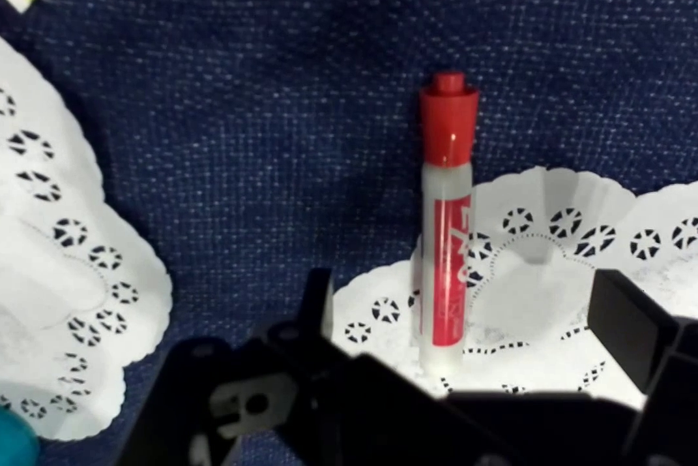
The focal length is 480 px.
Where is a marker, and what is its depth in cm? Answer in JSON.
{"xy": [448, 98], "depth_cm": 13.8}
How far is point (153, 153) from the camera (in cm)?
15.6
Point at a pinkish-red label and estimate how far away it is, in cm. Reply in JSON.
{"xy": [451, 209], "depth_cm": 15.4}
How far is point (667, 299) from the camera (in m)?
0.190
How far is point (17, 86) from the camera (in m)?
0.144
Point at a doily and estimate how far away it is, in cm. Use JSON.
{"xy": [60, 287], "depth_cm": 18.3}
